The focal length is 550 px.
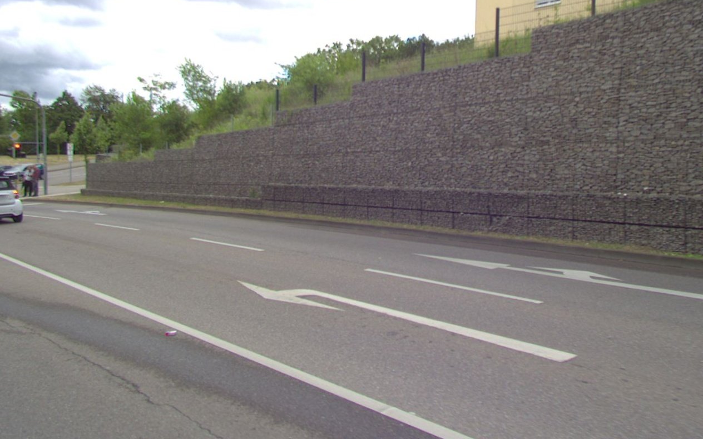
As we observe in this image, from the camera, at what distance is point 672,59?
9.17 m

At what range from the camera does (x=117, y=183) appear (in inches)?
1156

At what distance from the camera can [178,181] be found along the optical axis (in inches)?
966

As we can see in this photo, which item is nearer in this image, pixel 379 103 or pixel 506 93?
pixel 506 93

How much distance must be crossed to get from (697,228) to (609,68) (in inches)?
132

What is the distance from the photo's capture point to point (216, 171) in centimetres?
2203

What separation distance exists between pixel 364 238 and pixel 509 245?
12.0ft

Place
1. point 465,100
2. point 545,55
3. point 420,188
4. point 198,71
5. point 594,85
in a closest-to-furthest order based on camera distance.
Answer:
point 594,85, point 545,55, point 465,100, point 420,188, point 198,71

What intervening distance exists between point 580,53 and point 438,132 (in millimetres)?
3844

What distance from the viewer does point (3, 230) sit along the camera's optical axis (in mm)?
17701

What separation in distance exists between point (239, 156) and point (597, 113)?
13.8 meters

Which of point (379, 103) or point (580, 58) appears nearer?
point (580, 58)

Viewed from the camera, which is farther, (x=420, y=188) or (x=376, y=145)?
(x=376, y=145)

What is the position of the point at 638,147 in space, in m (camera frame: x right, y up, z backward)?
(5.13, 1.25, -9.59)

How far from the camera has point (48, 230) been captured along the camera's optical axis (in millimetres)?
17506

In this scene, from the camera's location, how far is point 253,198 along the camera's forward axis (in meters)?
19.8

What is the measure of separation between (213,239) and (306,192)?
3962mm

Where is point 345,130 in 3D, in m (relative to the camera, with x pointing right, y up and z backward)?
(-0.18, 2.54, -16.14)

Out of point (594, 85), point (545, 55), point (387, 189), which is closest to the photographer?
point (594, 85)

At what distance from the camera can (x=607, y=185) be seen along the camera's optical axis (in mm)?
10065

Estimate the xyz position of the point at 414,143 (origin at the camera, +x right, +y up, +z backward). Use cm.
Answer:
(161, 189, -1394)

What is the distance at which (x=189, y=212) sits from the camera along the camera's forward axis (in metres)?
20.6

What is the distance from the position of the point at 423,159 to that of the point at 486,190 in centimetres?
210
